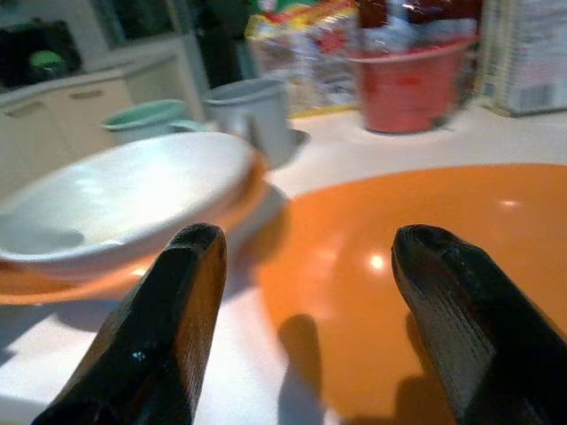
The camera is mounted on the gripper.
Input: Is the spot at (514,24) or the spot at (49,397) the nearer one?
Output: The spot at (49,397)
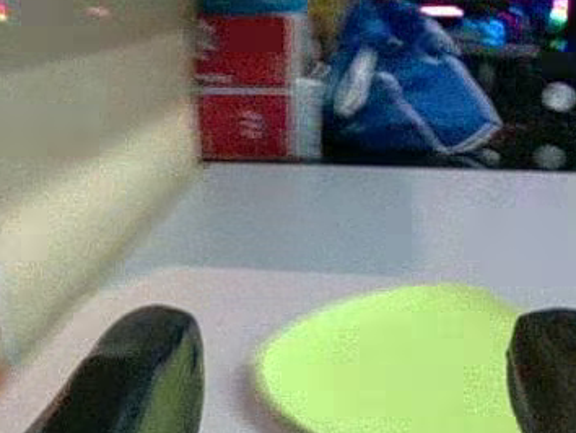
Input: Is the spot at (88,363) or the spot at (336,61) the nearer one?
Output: The spot at (88,363)
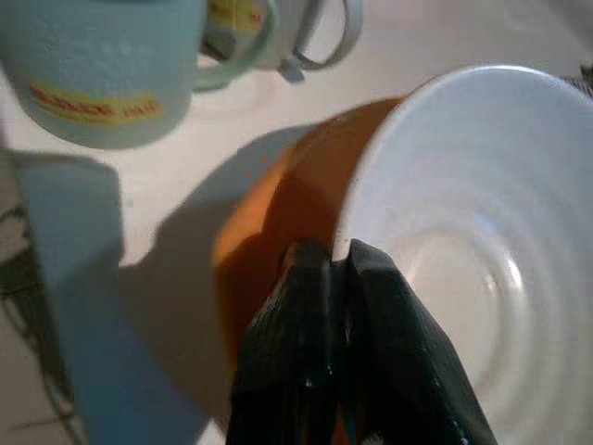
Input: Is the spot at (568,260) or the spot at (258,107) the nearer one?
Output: The spot at (568,260)
